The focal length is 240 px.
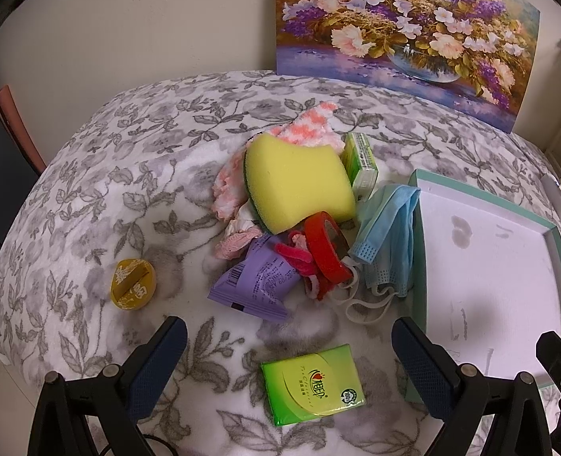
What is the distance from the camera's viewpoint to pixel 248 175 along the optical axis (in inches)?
7.04

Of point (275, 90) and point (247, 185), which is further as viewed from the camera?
point (275, 90)

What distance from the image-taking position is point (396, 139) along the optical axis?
12.24 inches

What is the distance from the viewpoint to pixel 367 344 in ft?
0.551

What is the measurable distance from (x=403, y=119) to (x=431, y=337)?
12.47 inches

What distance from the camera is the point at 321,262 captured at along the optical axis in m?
0.170

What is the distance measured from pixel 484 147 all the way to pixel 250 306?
473mm

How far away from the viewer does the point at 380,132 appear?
1.052 feet

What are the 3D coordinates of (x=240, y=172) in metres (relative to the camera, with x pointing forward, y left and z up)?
(0.225, 0.038, 0.053)

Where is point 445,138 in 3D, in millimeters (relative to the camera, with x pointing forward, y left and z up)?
(317, -270, 157)

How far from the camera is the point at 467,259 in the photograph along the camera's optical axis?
0.200 m

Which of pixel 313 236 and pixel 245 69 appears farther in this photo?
pixel 245 69

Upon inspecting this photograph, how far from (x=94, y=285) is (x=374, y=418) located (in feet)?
0.968

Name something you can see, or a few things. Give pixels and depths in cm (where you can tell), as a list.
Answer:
- gold round lid [132,285]: 18.4 cm
- red tape ring [325,250]
- green tissue pack [313,384]: 13.4 cm
- yellow sponge [298,182]: 17.8 cm
- blue face mask [388,238]
- purple packet [257,285]: 16.9 cm

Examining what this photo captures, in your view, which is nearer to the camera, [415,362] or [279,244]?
[415,362]

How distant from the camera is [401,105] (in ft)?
1.237

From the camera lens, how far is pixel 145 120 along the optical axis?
387mm

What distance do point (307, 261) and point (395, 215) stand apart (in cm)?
7.2
